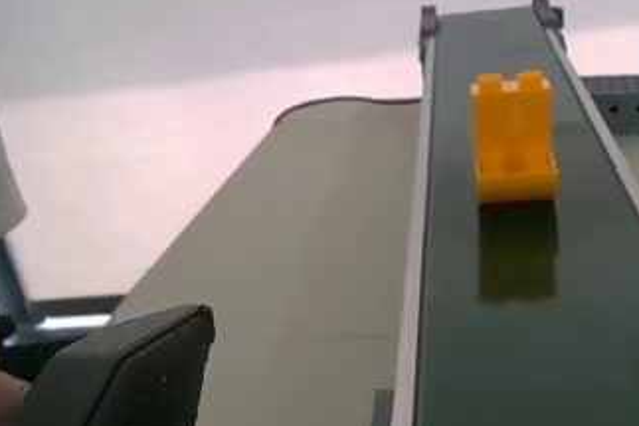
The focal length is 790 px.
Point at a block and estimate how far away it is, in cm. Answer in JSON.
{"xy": [515, 169], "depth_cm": 31.5}
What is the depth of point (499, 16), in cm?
68.0
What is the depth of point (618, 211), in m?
0.300
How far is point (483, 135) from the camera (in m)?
0.315
